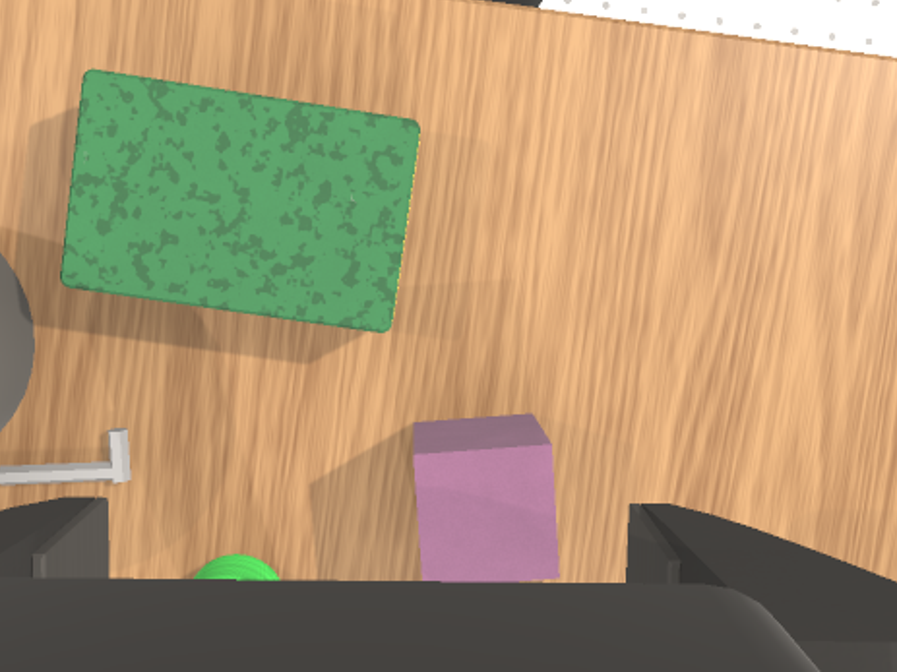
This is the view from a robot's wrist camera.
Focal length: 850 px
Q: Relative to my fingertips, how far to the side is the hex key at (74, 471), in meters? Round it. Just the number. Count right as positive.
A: -0.11
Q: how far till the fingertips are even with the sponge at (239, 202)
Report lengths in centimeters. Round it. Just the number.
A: 9
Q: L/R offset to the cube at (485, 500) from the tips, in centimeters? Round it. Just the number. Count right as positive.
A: 3
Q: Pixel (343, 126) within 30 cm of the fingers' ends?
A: Yes
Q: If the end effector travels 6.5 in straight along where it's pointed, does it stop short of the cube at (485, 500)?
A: No
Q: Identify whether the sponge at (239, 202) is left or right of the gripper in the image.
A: left
